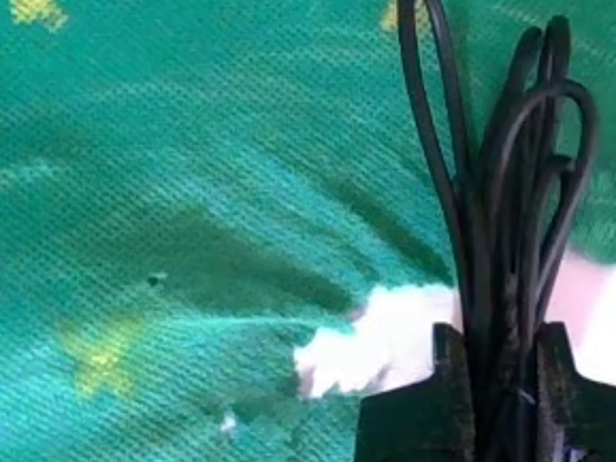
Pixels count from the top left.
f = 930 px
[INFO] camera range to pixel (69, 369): 16.9 cm.
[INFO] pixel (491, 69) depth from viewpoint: 17.7 cm.
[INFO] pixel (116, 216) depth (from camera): 17.3 cm.
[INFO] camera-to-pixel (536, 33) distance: 17.5 cm.
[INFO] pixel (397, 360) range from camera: 16.9 cm.
